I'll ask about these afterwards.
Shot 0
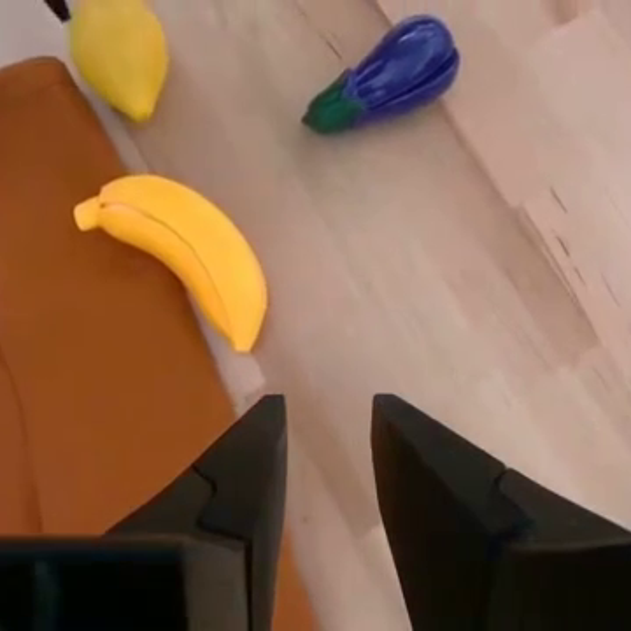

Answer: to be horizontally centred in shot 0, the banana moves right.
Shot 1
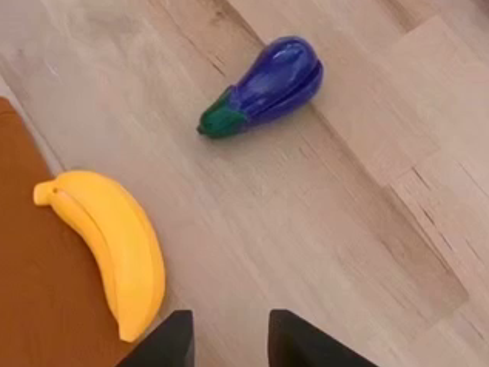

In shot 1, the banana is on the left.
